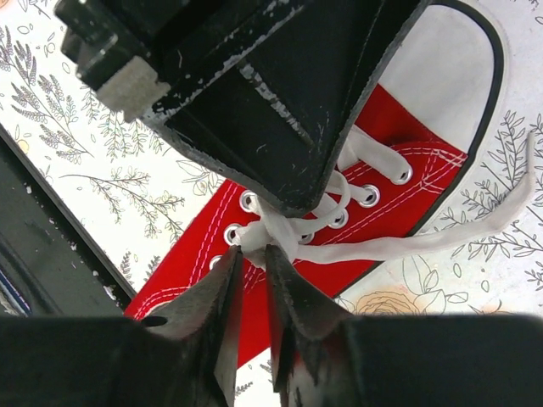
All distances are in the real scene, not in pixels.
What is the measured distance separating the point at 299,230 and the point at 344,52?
0.08 metres

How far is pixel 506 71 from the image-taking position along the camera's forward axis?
0.469 feet

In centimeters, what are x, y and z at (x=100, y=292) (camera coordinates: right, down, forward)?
(-11.2, 5.8, 23.3)

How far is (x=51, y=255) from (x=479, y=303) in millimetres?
260

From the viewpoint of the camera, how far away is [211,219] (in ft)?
0.51

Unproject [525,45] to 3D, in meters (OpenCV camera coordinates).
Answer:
(0.120, -0.075, 0.178)

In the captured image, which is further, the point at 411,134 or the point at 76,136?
the point at 76,136

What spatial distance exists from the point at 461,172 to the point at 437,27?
0.191 ft

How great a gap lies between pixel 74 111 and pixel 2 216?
9.2cm

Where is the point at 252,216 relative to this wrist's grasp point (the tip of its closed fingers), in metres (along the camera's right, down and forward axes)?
(-0.001, -0.014, 0.007)

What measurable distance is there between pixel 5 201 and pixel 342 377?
27.8 centimetres

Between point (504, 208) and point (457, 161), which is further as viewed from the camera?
point (504, 208)

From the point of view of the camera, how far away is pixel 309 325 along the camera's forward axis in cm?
7.2

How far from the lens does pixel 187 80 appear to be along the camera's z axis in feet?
0.22

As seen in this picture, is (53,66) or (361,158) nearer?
(361,158)

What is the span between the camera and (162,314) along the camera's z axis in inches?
3.12

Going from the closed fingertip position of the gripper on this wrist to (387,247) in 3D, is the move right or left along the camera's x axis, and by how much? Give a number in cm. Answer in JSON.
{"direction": "right", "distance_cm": 5.8}

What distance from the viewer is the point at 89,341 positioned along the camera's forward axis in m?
0.03

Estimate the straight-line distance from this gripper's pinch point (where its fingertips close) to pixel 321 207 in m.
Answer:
0.03

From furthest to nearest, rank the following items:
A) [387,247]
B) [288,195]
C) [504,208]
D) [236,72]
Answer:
[504,208] → [387,247] → [288,195] → [236,72]

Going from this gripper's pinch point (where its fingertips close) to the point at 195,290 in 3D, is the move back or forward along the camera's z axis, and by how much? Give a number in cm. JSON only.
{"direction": "back", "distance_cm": 5.4}

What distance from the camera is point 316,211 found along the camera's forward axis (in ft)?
0.51

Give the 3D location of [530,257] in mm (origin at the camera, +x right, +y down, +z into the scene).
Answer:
(129, 27, 186)

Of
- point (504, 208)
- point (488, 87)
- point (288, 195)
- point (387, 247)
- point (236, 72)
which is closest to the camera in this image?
point (236, 72)

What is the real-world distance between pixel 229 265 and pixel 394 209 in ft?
0.27

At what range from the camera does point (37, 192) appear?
9.29 inches

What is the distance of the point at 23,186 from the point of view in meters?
0.24
